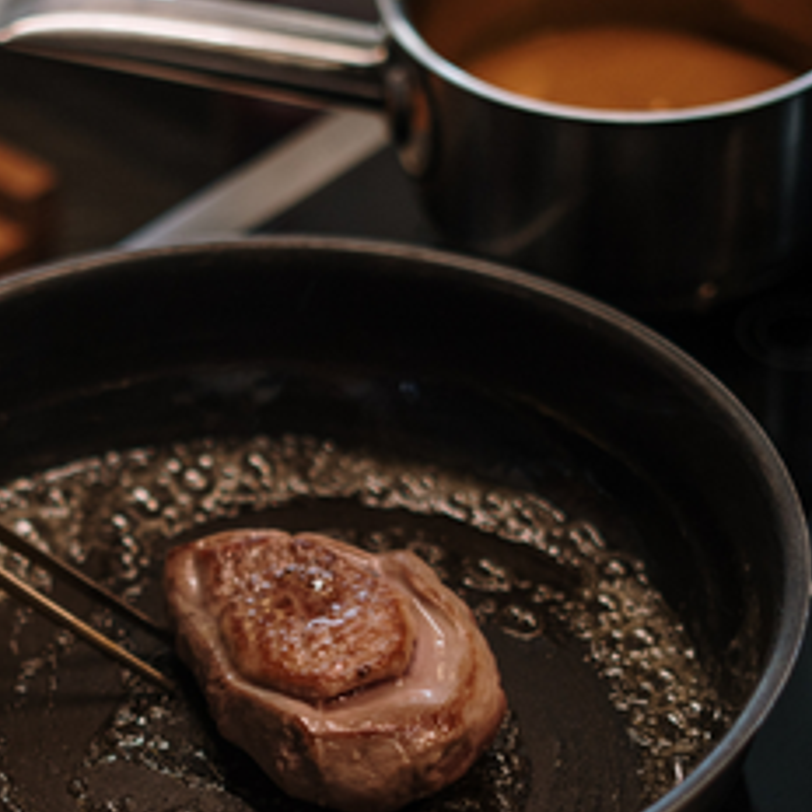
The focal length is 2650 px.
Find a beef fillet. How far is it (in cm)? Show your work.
Location: (334, 666)
Edges: (169, 561), (481, 754)
Apparent size = sqrt((481 - 169)^2 + (754 - 561)^2) = 367 px
Real size ≈ 9.1 cm
Distance = focal length * real size / apparent size = 2650 * 9.1 / 367 = 65.7 cm
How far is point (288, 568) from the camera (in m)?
0.68
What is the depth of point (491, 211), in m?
0.78
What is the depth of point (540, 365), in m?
0.72
